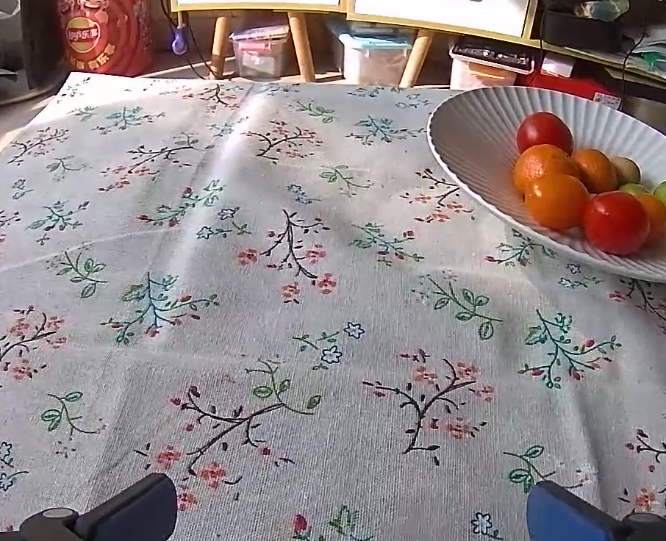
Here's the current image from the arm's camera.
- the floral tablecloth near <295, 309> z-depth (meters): 0.257
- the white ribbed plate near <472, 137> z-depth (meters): 0.337
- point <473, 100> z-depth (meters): 0.357
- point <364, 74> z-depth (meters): 1.208
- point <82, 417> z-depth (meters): 0.207
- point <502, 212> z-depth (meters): 0.251
